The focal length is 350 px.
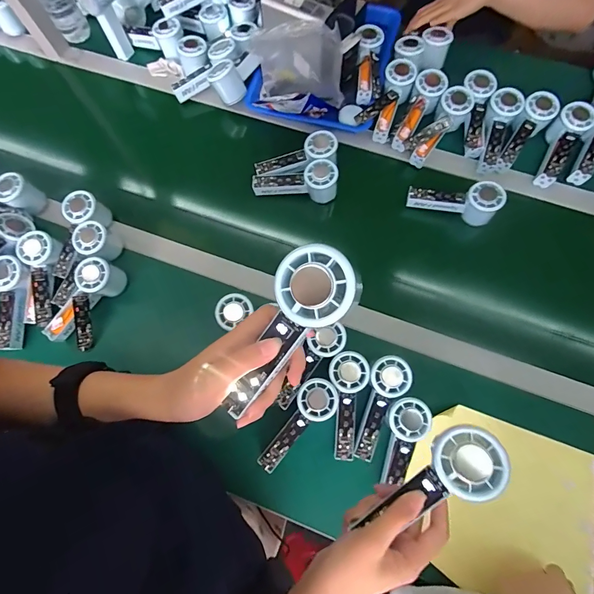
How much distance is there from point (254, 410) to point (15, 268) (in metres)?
0.53

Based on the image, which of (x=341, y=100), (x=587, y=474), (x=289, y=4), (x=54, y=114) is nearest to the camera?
(x=587, y=474)

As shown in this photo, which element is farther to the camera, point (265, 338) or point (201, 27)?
point (201, 27)

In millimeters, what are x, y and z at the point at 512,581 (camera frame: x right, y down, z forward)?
(269, 355, 441)

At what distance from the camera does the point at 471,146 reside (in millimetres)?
633

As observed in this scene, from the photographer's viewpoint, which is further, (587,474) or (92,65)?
(92,65)

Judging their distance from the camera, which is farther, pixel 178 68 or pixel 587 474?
pixel 178 68

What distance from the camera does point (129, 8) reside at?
73.2cm

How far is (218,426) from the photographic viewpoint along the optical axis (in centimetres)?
50.9

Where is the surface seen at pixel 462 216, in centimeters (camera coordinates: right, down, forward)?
(29.2, -14.2, 62.3)

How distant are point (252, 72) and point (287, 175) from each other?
0.770 feet

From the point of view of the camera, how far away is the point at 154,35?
70.9cm

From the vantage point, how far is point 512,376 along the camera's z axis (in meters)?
0.56

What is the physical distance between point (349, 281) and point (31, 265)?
58.2cm

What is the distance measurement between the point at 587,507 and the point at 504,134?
60.0 cm

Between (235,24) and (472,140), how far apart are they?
1.693 ft

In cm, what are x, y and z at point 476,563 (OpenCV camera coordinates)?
(24.2, 36.0, 47.7)

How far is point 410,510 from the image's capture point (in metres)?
0.30

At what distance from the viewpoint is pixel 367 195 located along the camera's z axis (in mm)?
873

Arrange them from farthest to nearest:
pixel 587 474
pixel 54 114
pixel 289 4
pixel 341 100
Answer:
pixel 54 114 → pixel 341 100 → pixel 289 4 → pixel 587 474

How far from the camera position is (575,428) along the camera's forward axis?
52.5 centimetres

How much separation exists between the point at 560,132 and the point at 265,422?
711mm

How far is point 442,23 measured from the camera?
0.68 meters
